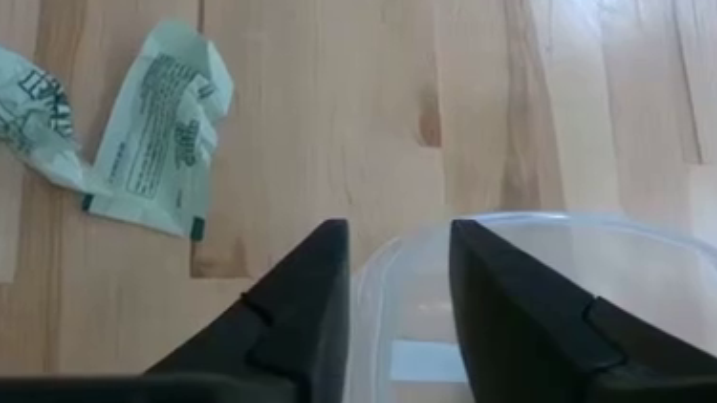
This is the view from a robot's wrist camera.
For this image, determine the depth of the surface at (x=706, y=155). Looks like 28.7cm.
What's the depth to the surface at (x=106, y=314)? 16.5cm from the camera.
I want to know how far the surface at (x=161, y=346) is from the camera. Estimated at 17.0cm.
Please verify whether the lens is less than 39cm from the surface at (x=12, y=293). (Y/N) Y
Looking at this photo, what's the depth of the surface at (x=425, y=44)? The depth is 22.4cm.
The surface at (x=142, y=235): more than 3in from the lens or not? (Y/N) Y
